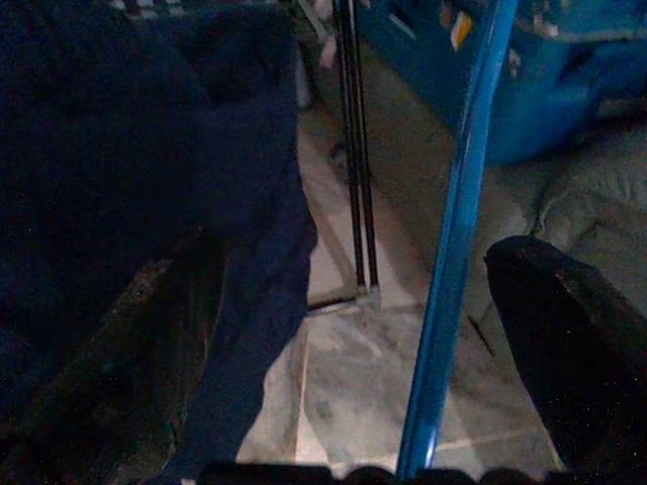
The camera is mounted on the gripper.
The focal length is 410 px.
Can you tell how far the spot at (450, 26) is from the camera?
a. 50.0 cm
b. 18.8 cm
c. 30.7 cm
a. 50.0 cm
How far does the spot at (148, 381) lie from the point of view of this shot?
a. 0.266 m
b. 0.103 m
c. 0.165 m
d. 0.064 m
d. 0.064 m
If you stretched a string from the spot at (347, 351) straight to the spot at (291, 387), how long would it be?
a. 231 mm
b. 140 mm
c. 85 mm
b. 140 mm
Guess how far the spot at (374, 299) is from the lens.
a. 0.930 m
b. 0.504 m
a. 0.930 m
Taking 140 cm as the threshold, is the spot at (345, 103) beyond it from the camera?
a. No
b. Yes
a. No
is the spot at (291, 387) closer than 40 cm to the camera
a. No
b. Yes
a. No
